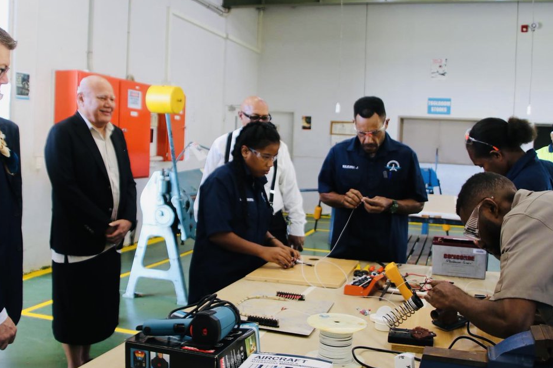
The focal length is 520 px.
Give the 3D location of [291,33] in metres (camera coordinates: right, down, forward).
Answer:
(0.29, -2.89, 9.85)

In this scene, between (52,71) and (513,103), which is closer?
(52,71)

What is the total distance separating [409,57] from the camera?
9321 millimetres

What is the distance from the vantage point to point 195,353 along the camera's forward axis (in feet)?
4.23

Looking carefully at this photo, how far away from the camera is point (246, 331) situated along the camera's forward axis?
4.78 feet

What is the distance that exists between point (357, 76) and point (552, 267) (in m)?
8.50

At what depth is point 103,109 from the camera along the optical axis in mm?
2782

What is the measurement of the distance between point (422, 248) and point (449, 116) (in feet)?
15.7

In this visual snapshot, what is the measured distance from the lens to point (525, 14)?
8.78 metres

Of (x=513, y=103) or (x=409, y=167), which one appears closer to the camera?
(x=409, y=167)

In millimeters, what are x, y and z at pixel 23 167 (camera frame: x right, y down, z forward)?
(-2376, -158, 4803)

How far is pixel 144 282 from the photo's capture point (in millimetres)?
4836

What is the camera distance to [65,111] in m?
5.06

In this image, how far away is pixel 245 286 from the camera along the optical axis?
2221mm

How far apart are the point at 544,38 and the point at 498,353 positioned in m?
8.92

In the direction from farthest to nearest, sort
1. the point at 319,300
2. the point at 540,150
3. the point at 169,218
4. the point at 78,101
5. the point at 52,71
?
the point at 540,150, the point at 52,71, the point at 169,218, the point at 78,101, the point at 319,300

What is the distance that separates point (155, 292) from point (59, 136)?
7.42ft

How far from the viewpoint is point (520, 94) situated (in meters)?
8.91

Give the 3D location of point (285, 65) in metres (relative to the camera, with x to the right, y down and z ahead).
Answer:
(0.17, -2.29, 9.95)

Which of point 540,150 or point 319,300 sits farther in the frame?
point 540,150

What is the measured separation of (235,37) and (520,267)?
8.22m

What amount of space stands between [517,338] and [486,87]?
858cm

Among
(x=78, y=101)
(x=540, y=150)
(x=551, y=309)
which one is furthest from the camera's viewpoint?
(x=540, y=150)
